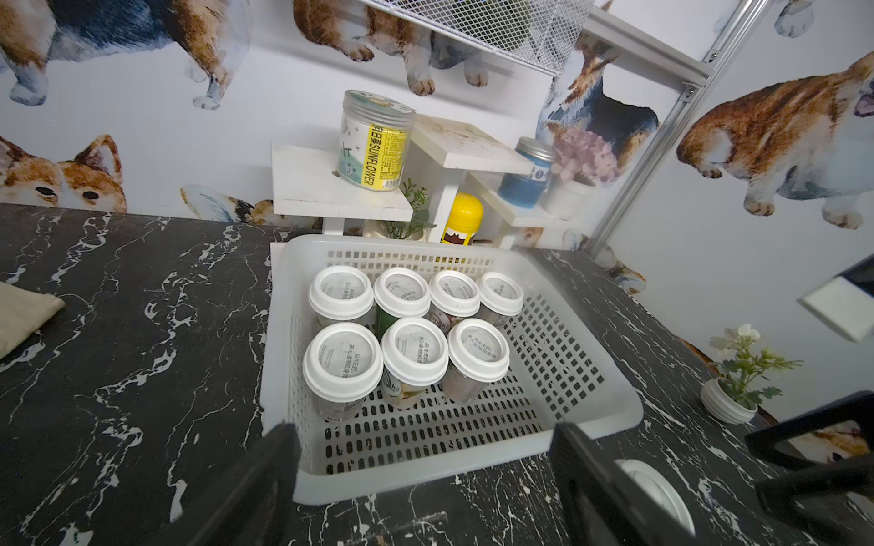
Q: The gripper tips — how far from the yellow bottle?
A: Around 421 mm, I'd say.
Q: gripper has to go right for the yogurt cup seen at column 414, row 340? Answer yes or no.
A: No.
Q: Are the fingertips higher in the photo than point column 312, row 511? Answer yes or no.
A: Yes.
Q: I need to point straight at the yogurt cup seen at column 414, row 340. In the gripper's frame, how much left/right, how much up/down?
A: Go 14 mm left and 121 mm down.
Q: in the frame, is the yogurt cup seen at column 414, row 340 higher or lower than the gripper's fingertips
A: The yogurt cup seen at column 414, row 340 is higher in the frame.
